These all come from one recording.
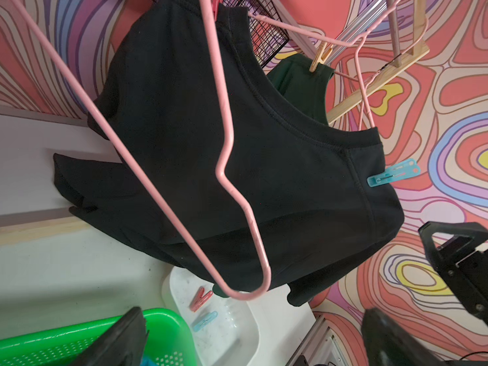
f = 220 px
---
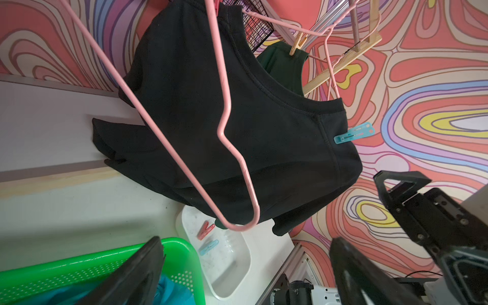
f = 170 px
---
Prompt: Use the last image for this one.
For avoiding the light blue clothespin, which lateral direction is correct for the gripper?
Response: Left

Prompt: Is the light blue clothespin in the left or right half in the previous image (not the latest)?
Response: Right

